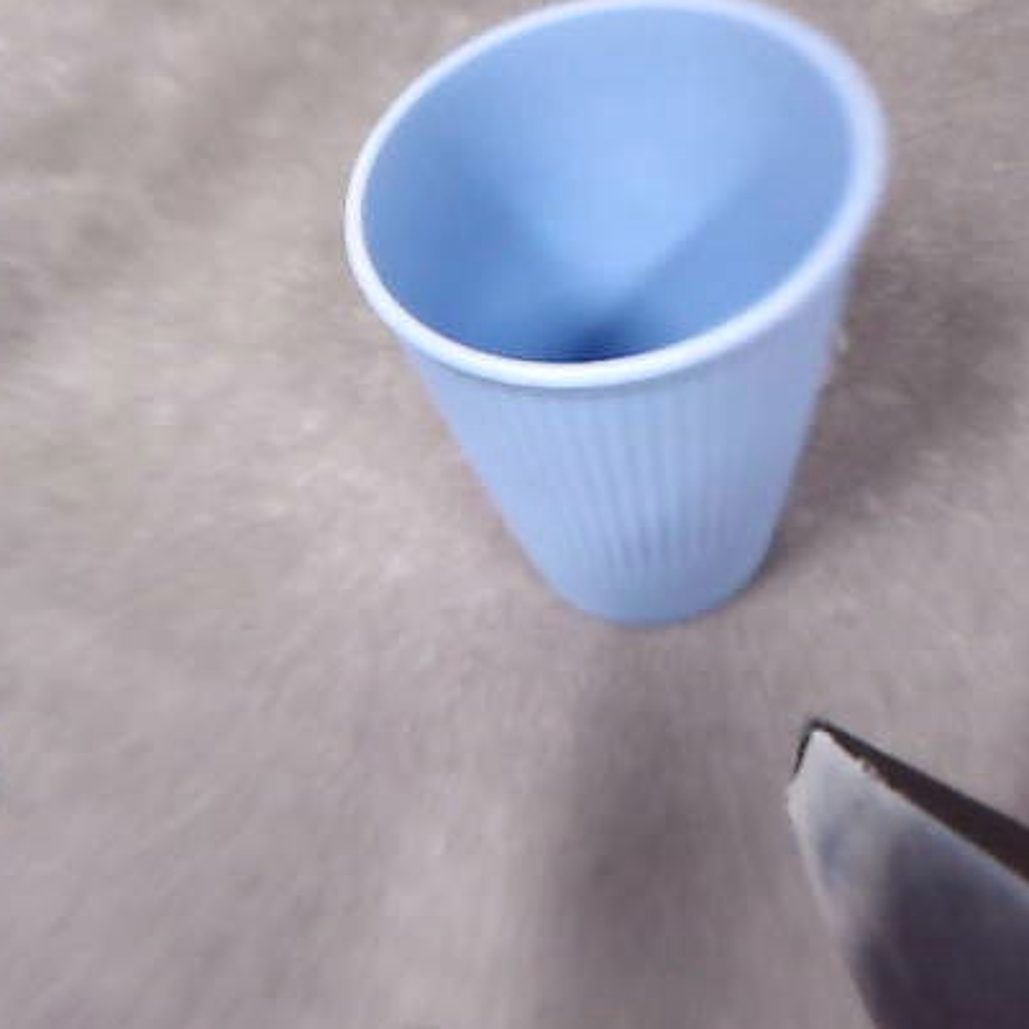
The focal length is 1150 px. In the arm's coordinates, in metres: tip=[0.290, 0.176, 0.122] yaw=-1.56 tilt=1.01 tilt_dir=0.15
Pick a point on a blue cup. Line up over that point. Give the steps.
Blue cup: pixel (610, 208)
Where the gripper would land: (514, 995)
Error right in the image: about 0.035 m
Error up in the image: about 0.131 m
Image right, in the arm's axes = (cos(yaw), sin(yaw)) = (cos(-1.56), sin(-1.56)) = (0.011, -1.000)
Image up, in the arm's axes = (-sin(yaw), cos(yaw)) = (1.000, 0.011)
Move = error right * image right + error up * image up = 0.035 * (0.011, -1.000) + 0.131 * (1.000, 0.011) = (0.131, -0.034) m
New position = tip + move = (0.290, 0.176) + (0.131, -0.034) = (0.421, 0.142) m
Length of the move = sqrt(0.131^2 + (-0.034)^2) = 0.135 m
Already lined up (within 0.02 m)? 0.135 >= 0.02, so no
